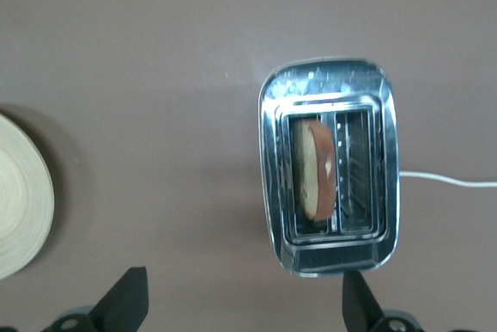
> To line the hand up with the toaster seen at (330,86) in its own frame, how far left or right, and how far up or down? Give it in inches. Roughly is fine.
You'd move 3in to the right and 4in up.
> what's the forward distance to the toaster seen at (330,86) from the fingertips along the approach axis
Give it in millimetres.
211mm from the fingertips.
